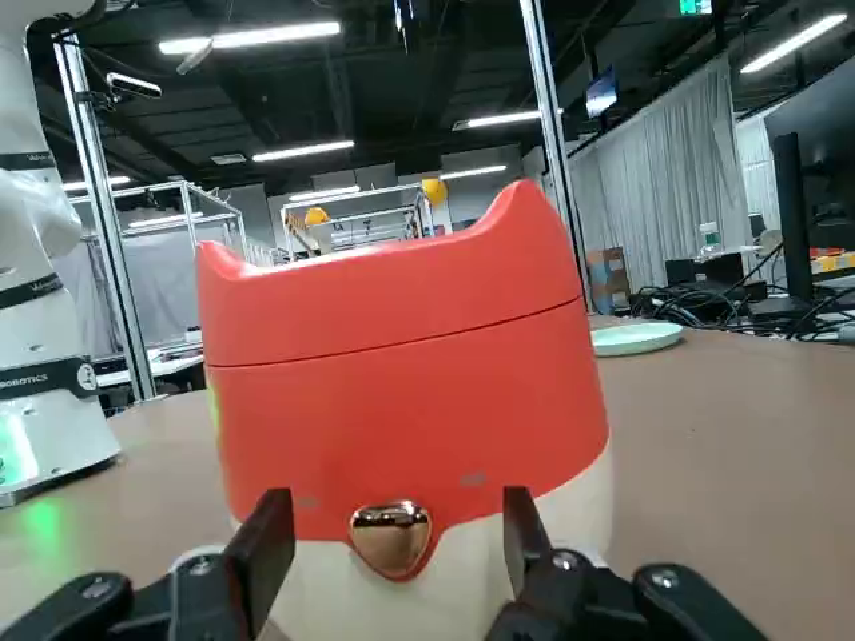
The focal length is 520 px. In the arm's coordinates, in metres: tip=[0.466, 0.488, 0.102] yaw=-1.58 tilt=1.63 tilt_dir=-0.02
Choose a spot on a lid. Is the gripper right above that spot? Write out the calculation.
Lid: at (502, 270)
Where the gripper would land: (405, 529)
Gap right in the picture ≈ 0.044 m
Gap up in the picture ≈ 0.018 m
Picture right, in the arm's axes = (cos(yaw), sin(yaw)) = (cos(-1.58), sin(-1.58)) = (-0.009, -1.000)
Picture up, in the arm's axes = (-sin(yaw), cos(yaw)) = (1.000, -0.009)
Move = gap right × picture right + gap up × picture up = 0.044 × (-0.009, -1.000) + 0.018 × (1.000, -0.009) = (0.018, -0.044) m
New position = tip + move = (0.466, 0.488) + (0.018, -0.044) = (0.484, 0.444) m
Distance to move = √(0.018² + (-0.044)²) = 0.048 m
Lined up (within 0.02 m)? 0.048 ≥ 0.02, so no
